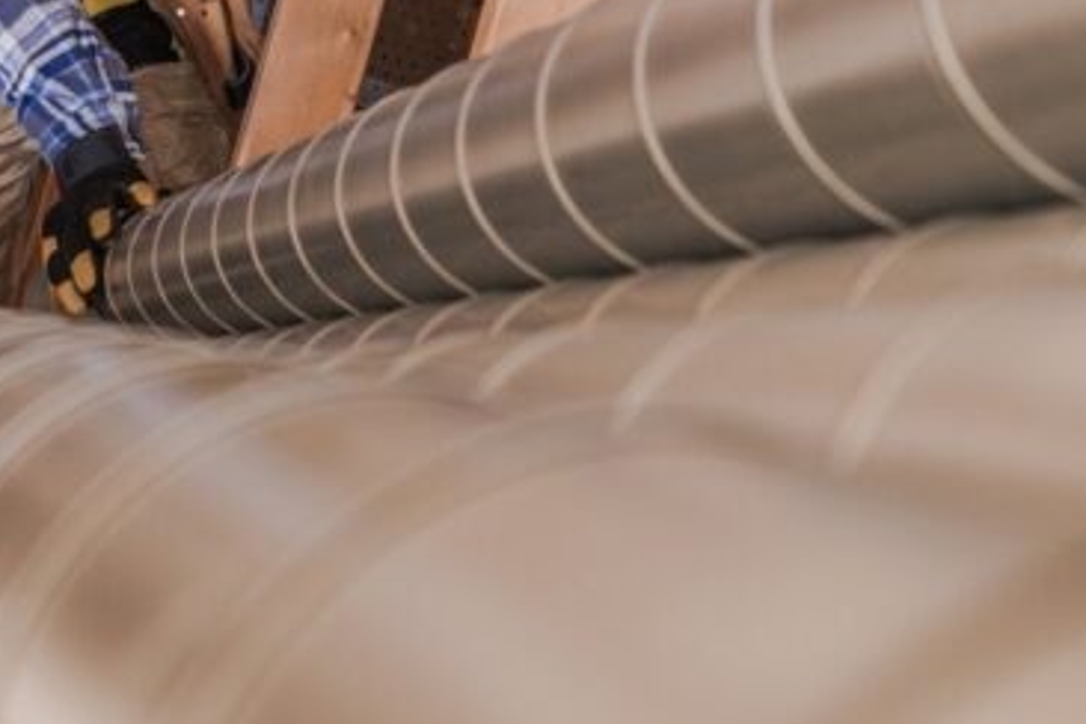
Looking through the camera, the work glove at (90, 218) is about 110 inches away.
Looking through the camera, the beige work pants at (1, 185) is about 153 inches away.
